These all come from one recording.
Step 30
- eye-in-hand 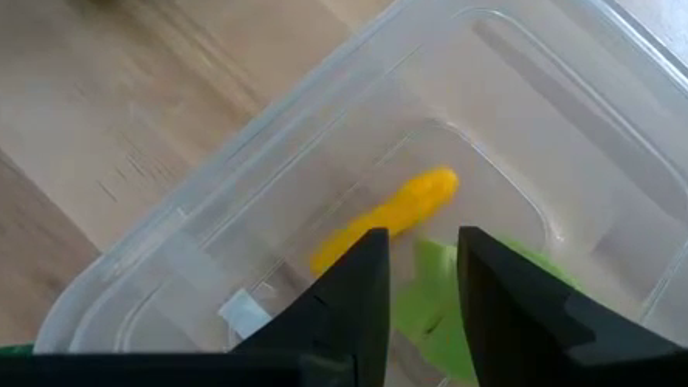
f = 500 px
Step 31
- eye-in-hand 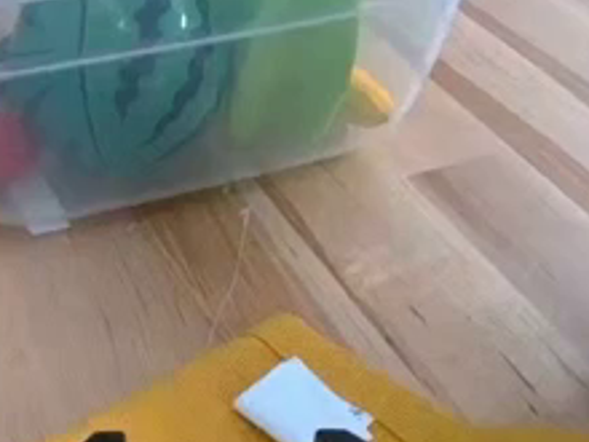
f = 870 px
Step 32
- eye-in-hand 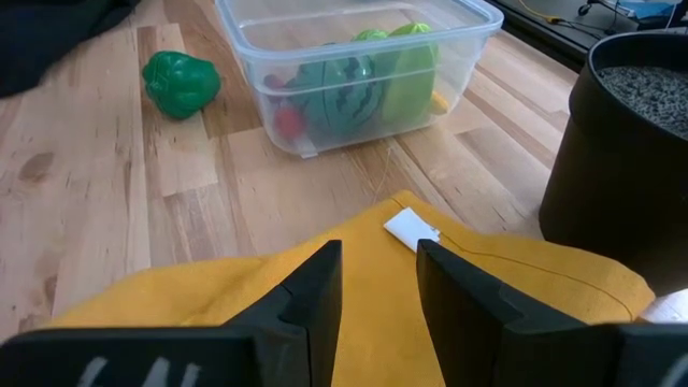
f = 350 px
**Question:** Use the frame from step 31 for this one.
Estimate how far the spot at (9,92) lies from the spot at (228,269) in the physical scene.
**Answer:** Approx. 7.7 centimeters.

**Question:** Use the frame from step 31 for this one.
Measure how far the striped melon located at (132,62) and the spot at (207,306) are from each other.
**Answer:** Approx. 6.6 centimeters.

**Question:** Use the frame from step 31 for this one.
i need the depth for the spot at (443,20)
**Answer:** Approx. 27.1 centimeters.

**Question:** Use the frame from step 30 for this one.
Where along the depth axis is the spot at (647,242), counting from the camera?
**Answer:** Approx. 21.5 centimeters.

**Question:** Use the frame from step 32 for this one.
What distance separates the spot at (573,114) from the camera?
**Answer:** Approx. 16.7 centimeters.

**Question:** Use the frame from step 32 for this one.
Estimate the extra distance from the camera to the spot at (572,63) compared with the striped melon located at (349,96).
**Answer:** Approx. 14.8 centimeters.

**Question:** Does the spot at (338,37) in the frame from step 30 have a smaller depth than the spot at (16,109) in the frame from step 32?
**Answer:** Yes.

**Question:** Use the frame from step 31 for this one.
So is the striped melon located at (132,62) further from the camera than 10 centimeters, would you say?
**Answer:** Yes.

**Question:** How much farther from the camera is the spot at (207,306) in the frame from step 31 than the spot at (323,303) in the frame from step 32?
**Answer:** 16.2 centimeters.

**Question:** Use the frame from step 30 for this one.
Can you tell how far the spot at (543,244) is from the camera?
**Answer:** Approx. 21.0 centimeters.

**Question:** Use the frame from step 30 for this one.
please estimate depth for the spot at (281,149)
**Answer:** Approx. 20.6 centimeters.

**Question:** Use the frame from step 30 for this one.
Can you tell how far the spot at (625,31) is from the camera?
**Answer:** Approx. 14.0 centimeters.

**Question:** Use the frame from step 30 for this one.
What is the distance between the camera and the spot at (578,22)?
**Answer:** Approx. 23.5 centimeters.

